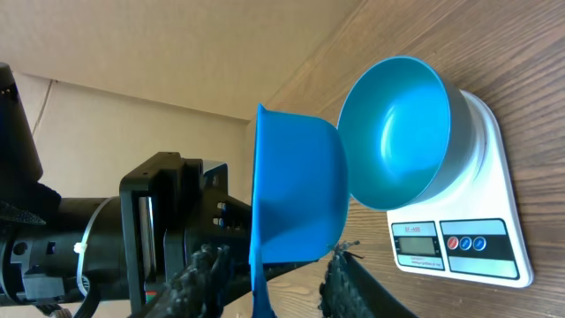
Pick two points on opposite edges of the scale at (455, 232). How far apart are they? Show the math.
Actual span ≈ 15.0 cm
Opposite edges: (387, 214), (510, 185)
Span in pixels = √((510 - 387)² + (214 - 185)²) = 126 px
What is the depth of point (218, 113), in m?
0.965
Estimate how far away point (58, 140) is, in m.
0.772
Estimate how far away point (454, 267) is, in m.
0.311
